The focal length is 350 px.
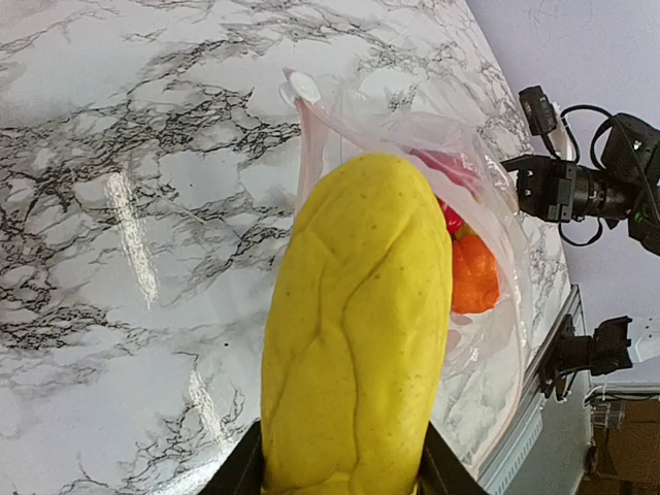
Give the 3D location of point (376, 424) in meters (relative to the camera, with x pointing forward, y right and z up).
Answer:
(0.064, 0.008, -0.034)

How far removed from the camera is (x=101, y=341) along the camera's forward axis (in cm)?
16.6

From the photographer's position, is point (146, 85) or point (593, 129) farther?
point (593, 129)

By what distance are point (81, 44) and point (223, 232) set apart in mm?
179

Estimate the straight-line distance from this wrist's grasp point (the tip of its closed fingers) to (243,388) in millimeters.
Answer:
140

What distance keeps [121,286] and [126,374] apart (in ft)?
0.173

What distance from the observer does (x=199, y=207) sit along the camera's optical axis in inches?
8.48

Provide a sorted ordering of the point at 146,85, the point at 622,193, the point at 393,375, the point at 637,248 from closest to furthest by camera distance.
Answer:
1. the point at 393,375
2. the point at 146,85
3. the point at 622,193
4. the point at 637,248

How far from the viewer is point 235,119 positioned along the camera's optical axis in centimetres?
24.0

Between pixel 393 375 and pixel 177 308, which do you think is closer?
pixel 393 375

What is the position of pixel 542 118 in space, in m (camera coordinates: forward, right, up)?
(0.306, 0.219, 0.145)

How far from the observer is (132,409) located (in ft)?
0.554

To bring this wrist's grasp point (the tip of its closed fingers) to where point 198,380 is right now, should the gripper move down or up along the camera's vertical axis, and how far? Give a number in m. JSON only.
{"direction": "down", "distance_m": 0.026}

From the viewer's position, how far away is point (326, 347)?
0.069 metres

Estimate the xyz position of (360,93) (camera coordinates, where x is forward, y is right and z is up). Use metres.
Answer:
(0.323, 0.024, 0.161)

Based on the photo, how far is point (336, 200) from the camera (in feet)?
0.249

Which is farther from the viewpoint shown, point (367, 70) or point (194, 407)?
point (367, 70)

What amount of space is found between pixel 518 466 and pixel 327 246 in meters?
0.551

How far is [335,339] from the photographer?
69 millimetres

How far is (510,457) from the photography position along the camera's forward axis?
0.404 metres

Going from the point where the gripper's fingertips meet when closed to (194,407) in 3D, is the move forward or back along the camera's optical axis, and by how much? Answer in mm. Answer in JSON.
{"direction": "forward", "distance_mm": 99}

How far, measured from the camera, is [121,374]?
0.169m

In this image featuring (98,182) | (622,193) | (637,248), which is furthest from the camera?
(637,248)

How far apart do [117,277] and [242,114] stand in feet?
0.487

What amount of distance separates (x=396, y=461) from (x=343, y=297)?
0.124 ft

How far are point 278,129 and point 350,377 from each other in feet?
0.773

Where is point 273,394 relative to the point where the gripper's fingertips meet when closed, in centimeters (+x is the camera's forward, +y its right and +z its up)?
(-1.9, -1.5, 2.1)
